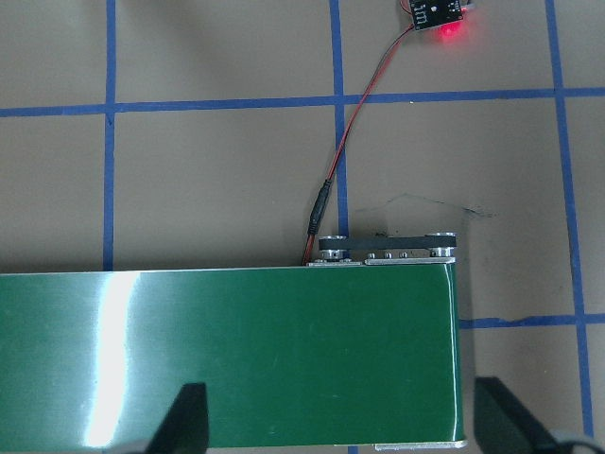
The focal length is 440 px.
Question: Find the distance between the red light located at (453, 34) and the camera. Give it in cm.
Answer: 47.1 cm

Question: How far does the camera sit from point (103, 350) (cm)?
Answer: 38.1 cm

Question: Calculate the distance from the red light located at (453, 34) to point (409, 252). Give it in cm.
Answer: 24.7 cm

